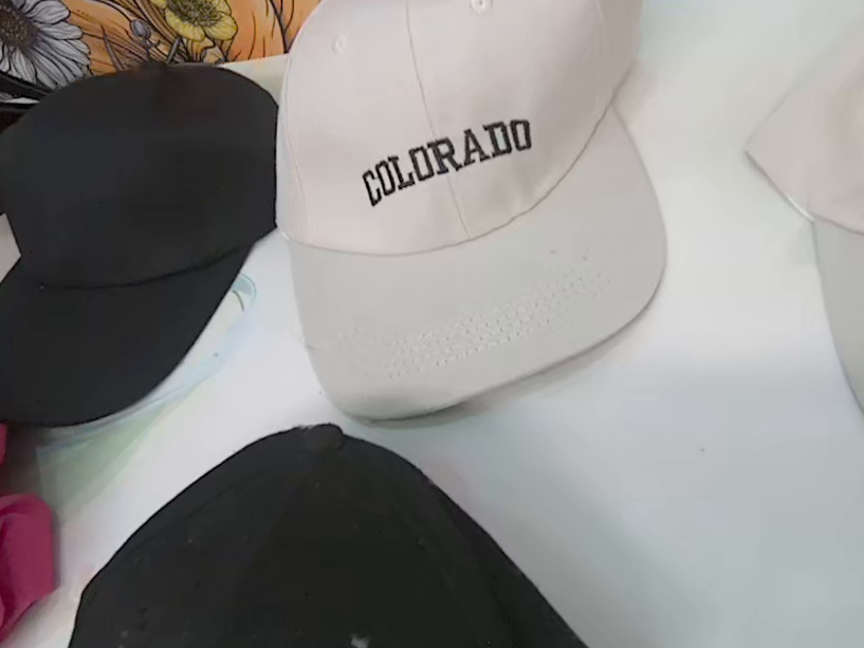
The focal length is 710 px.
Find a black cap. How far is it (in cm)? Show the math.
Position in the image: (132, 169)
Edges: (8, 217), (235, 277)
Apparent span = sqrt((235 - 8)^2 + (277 - 217)^2) = 235 px
True span ≈ 13.1 cm
Distance = focal length * true span / apparent span = 710 * 13.1 / 235 = 39.6 cm
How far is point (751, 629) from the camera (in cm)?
22.3
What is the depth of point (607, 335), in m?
0.29
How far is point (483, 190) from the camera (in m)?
0.32
